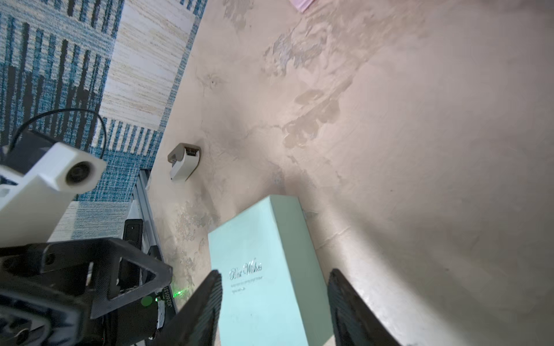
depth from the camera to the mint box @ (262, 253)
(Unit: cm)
About 14 cm.
